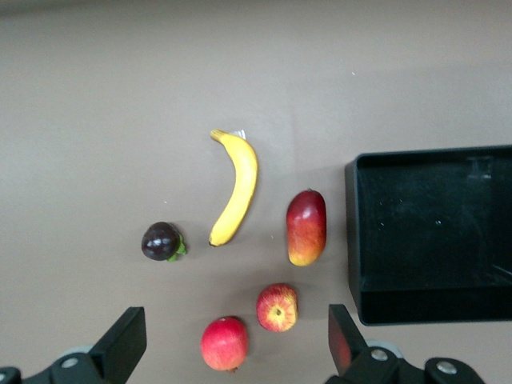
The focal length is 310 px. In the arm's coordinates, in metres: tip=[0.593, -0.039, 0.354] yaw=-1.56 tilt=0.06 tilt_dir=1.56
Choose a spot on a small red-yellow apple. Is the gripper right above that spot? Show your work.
Small red-yellow apple: pixel (278, 306)
Where the gripper would land: (265, 213)
Error right in the picture ~ 0.020 m
Error up in the picture ~ -0.135 m
Picture right, in the arm's axes = (cos(yaw), sin(yaw)) = (cos(-1.56), sin(-1.56)) = (0.011, -1.000)
Picture up, in the arm's axes = (-sin(yaw), cos(yaw)) = (1.000, 0.011)
Move = error right * picture right + error up * picture up = 0.020 * (0.011, -1.000) + (-0.135) * (1.000, 0.011) = (-0.135, -0.021) m
Goal = tip + move = (0.593, -0.039) + (-0.135, -0.021) = (0.458, -0.060) m
Distance to move = sqrt((-0.135)**2 + (-0.021)**2) = 0.137 m
Lined up (within 0.02 m)? 0.137 >= 0.02, so no
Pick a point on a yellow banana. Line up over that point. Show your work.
Yellow banana: pixel (237, 185)
Where the gripper would land: (265, 213)
Error right in the picture ~ -0.042 m
Error up in the picture ~ 0.050 m
Picture right, in the arm's axes = (cos(yaw), sin(yaw)) = (cos(-1.56), sin(-1.56)) = (0.011, -1.000)
Picture up, in the arm's axes = (-sin(yaw), cos(yaw)) = (1.000, 0.011)
Move = error right * picture right + error up * picture up = -0.042 * (0.011, -1.000) + 0.050 * (1.000, 0.011) = (0.050, 0.043) m
Goal = tip + move = (0.593, -0.039) + (0.050, 0.043) = (0.643, 0.004) m
Distance to move = sqrt(0.050**2 + 0.043**2) = 0.066 m
Lined up to begin with (within 0.02 m)? 0.066 >= 0.02, so no
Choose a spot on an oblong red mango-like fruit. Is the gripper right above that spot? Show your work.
Oblong red mango-like fruit: pixel (308, 227)
Where the gripper would land: (265, 213)
Error right in the picture ~ 0.067 m
Error up in the picture ~ -0.014 m
Picture right, in the arm's axes = (cos(yaw), sin(yaw)) = (cos(-1.56), sin(-1.56)) = (0.011, -1.000)
Picture up, in the arm's axes = (-sin(yaw), cos(yaw)) = (1.000, 0.011)
Move = error right * picture right + error up * picture up = 0.067 * (0.011, -1.000) + (-0.014) * (1.000, 0.011) = (-0.013, -0.067) m
Goal = tip + move = (0.593, -0.039) + (-0.013, -0.067) = (0.580, -0.106) m
Distance to move = sqrt((-0.013)**2 + (-0.067)**2) = 0.068 m
Lined up (within 0.02 m)? 0.068 >= 0.02, so no
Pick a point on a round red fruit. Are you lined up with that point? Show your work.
Round red fruit: pixel (225, 342)
Where the gripper would land: (265, 213)
Error right in the picture ~ -0.064 m
Error up in the picture ~ -0.193 m
Picture right, in the arm's axes = (cos(yaw), sin(yaw)) = (cos(-1.56), sin(-1.56)) = (0.011, -1.000)
Picture up, in the arm's axes = (-sin(yaw), cos(yaw)) = (1.000, 0.011)
Move = error right * picture right + error up * picture up = -0.064 * (0.011, -1.000) + (-0.193) * (1.000, 0.011) = (-0.194, 0.062) m
Goal = tip + move = (0.593, -0.039) + (-0.194, 0.062) = (0.399, 0.023) m
Distance to move = sqrt((-0.194)**2 + 0.062**2) = 0.204 m
Lined up (within 0.02 m)? 0.204 >= 0.02, so no
